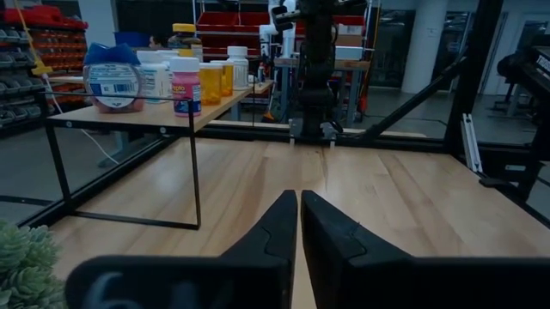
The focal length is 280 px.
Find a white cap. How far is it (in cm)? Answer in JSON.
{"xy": [184, 64], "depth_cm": 35.9}
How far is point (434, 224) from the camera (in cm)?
42.7
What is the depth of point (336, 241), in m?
0.068
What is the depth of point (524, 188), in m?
0.726
